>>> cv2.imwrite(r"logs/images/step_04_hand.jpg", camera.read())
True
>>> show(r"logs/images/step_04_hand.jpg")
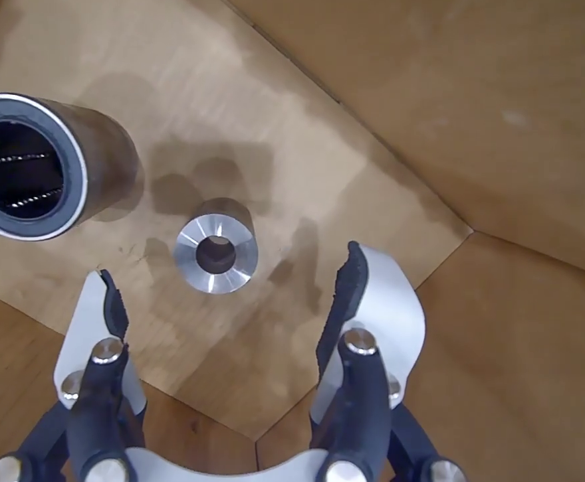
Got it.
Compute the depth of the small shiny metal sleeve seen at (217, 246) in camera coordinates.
14.3cm

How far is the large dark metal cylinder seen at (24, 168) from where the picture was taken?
11.9cm

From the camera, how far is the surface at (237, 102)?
16.7cm

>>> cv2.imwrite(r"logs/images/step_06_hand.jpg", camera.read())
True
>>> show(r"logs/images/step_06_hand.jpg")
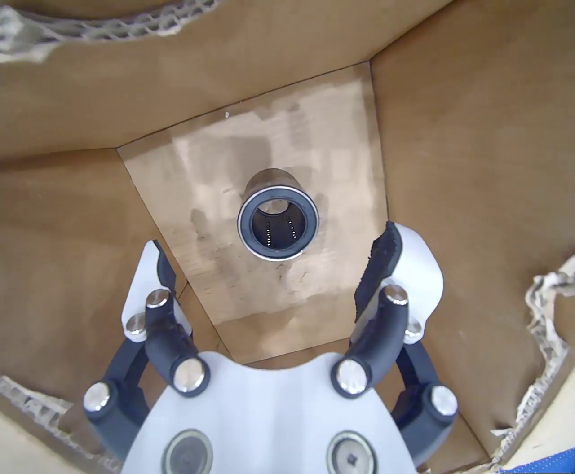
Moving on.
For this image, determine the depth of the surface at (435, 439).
5.4cm

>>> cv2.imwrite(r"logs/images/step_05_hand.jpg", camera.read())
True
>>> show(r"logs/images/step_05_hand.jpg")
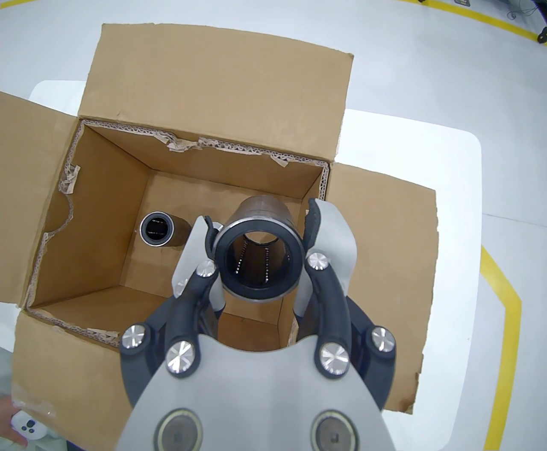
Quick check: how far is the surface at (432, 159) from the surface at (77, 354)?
59.7cm

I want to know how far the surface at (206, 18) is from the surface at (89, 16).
88.0cm

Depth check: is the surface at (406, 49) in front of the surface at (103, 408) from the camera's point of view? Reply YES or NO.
NO

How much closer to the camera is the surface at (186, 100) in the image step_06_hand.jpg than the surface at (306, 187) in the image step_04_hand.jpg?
6.9cm

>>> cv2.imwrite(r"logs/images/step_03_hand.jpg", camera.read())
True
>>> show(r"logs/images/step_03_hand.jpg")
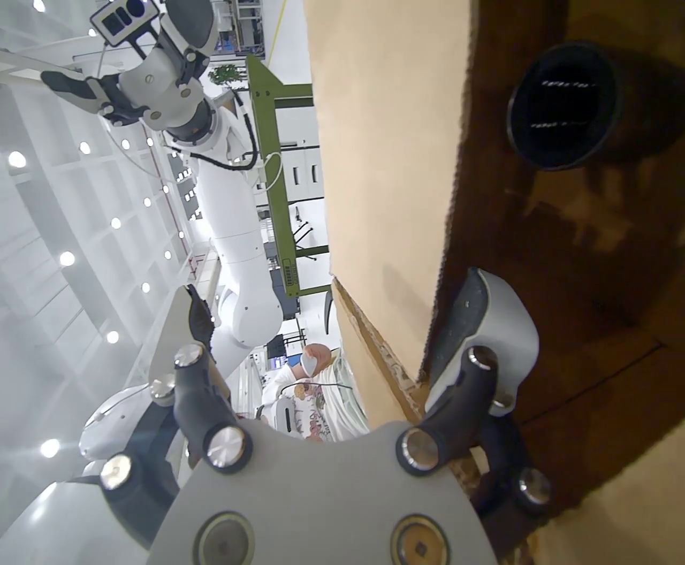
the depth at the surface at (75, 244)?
427.9cm

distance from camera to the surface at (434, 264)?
8.8cm

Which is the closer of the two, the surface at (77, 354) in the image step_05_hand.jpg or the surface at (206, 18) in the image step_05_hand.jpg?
the surface at (77, 354) in the image step_05_hand.jpg

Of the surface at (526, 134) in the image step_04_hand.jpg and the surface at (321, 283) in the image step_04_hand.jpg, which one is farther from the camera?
the surface at (321, 283) in the image step_04_hand.jpg

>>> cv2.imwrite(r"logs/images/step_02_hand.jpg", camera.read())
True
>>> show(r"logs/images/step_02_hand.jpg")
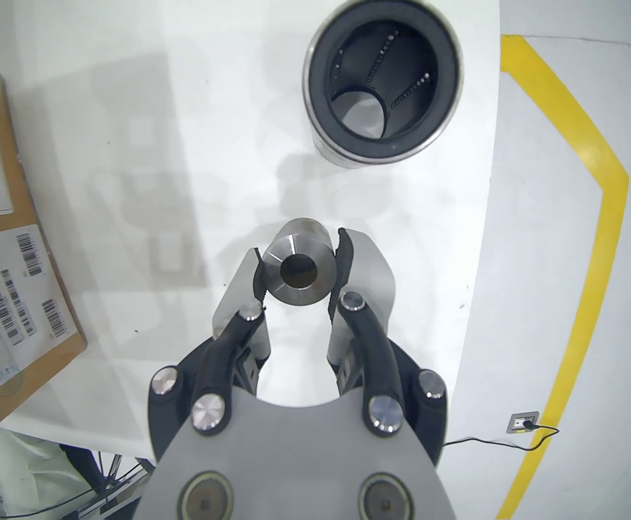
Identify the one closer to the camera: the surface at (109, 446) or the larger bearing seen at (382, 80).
the larger bearing seen at (382, 80)

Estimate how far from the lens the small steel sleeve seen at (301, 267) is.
11.4cm

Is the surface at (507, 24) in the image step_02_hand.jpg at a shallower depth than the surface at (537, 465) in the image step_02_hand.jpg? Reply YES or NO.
YES

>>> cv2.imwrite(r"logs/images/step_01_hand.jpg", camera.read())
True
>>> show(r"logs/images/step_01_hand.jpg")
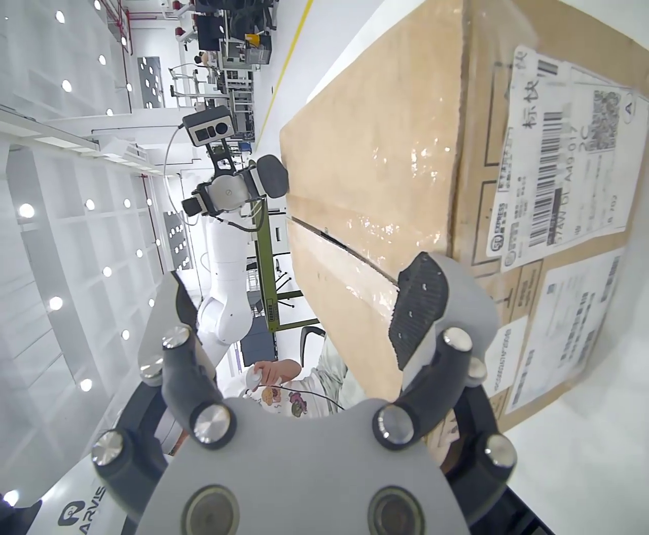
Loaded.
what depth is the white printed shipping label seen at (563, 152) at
8.9cm

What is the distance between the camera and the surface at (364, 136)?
12.9cm

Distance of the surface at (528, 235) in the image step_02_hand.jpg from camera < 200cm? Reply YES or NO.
YES

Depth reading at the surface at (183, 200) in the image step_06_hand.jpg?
19.2cm

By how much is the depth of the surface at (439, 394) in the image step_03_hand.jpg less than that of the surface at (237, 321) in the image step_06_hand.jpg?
17.0cm

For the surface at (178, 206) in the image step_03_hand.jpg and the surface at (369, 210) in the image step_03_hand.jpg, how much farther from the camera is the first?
642.4cm

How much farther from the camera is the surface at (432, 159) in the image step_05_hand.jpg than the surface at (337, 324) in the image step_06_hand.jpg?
11.0cm

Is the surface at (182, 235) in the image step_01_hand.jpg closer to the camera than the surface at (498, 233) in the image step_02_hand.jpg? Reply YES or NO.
NO

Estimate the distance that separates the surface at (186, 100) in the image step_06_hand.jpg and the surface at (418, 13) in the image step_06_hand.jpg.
12.2cm

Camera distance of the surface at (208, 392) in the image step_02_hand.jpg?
6.2cm

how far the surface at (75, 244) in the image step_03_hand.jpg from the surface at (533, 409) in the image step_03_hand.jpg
630.9cm

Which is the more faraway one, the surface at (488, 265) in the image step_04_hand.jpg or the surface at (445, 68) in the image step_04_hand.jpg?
the surface at (488, 265) in the image step_04_hand.jpg

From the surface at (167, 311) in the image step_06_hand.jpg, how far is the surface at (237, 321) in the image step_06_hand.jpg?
18.5cm

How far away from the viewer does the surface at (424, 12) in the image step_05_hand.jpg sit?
119.4cm

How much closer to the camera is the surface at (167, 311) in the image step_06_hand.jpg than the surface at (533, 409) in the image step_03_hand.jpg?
2.3cm

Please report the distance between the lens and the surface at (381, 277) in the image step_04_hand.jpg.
9.7cm

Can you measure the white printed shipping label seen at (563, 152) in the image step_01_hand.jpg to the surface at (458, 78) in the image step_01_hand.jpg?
6.0cm

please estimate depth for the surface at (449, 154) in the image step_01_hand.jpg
8.1cm

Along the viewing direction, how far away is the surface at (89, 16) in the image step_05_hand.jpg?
124.6cm

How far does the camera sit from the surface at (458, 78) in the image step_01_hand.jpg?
7.1cm

